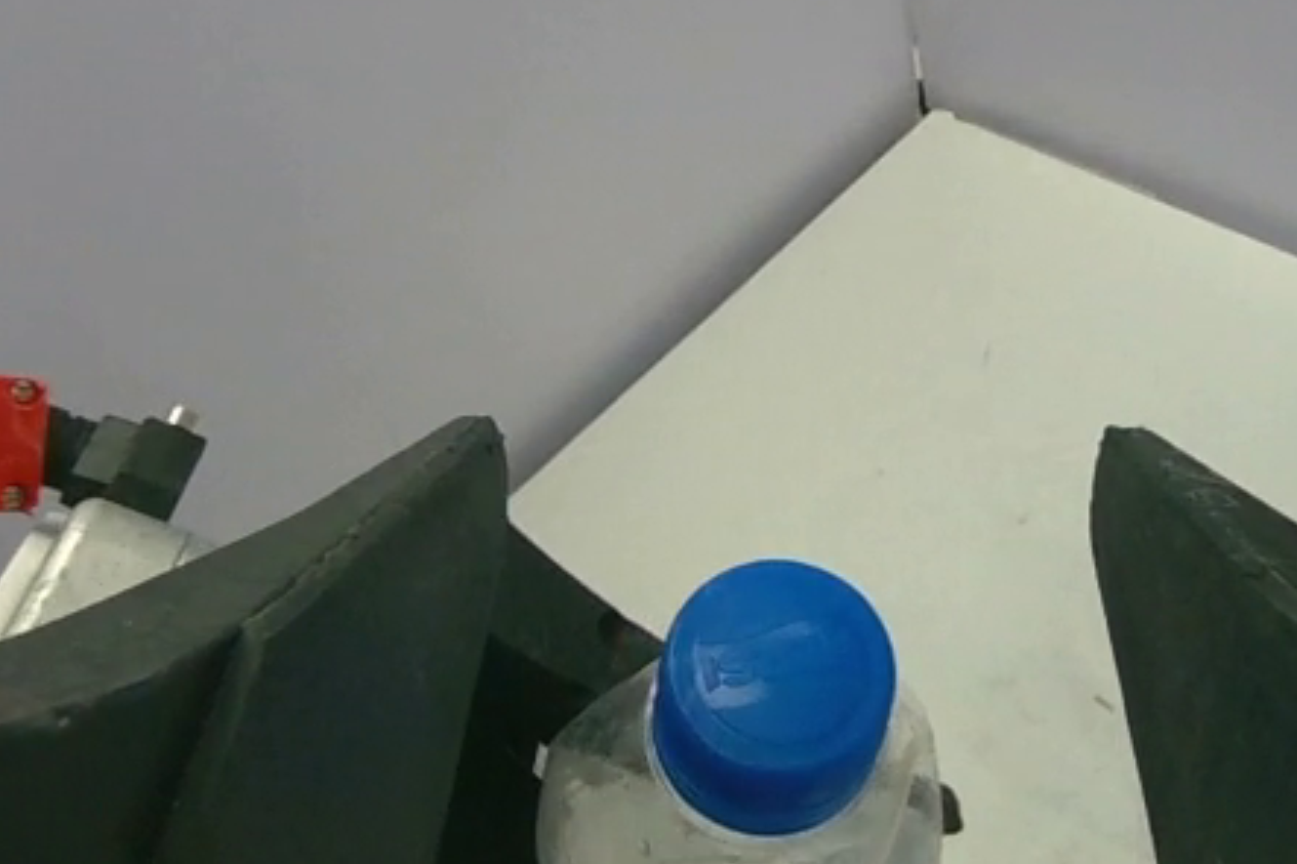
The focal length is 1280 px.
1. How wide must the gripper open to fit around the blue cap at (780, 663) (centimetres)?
Width-wise, the blue cap at (780, 663) comes in at 3.0 centimetres.
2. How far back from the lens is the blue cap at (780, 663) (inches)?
The camera sees the blue cap at (780, 663) at a depth of 6.2 inches.
